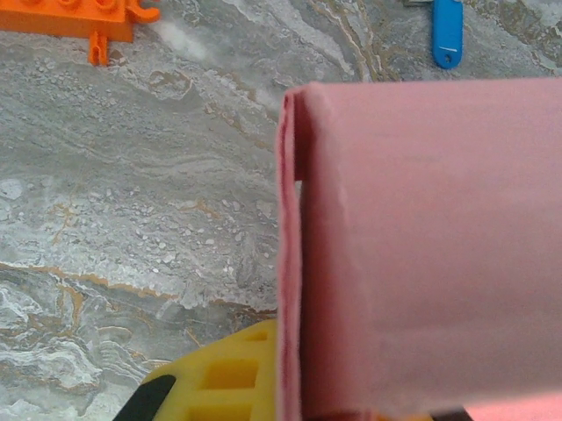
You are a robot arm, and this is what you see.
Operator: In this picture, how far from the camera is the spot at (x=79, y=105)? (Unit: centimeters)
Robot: ~17.5 centimetres.
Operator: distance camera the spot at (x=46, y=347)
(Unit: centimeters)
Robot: ~16.8 centimetres.
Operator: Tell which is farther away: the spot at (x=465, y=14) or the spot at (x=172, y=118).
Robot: The spot at (x=465, y=14).
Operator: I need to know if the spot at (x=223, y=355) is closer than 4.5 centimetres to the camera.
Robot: No.
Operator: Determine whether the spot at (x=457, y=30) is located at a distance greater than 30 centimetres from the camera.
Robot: No.
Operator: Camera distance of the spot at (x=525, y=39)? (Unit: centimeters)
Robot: ~23.7 centimetres.
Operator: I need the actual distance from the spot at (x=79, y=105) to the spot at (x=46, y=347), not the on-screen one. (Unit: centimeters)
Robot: ~12.2 centimetres.
